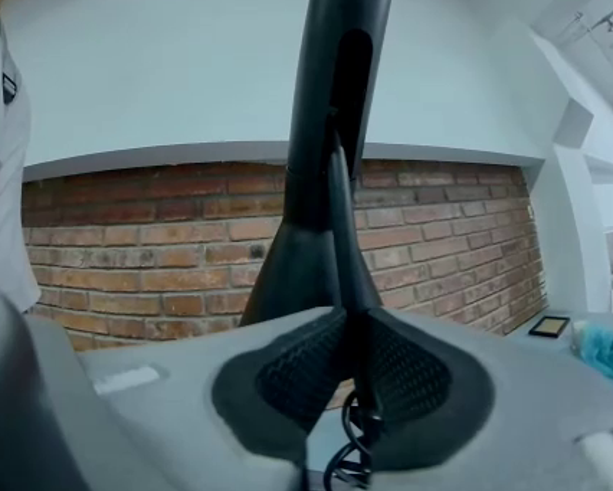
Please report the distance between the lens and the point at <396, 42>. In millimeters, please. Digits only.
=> 479
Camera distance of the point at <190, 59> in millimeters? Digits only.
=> 419
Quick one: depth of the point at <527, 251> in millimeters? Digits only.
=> 637
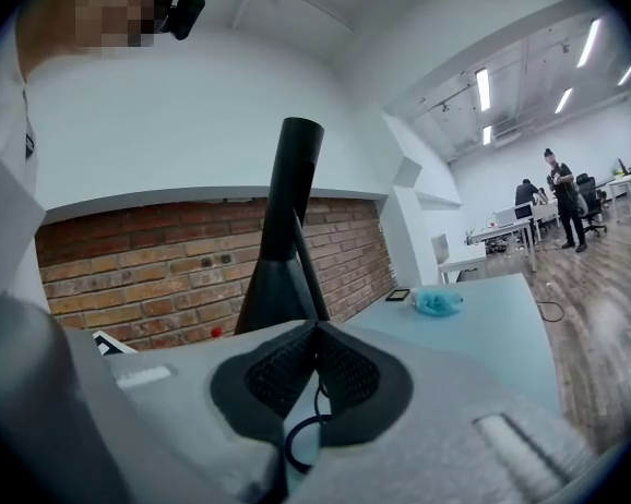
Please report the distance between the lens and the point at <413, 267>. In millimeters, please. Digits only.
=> 1054
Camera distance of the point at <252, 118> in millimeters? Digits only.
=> 565
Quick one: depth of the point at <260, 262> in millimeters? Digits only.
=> 172
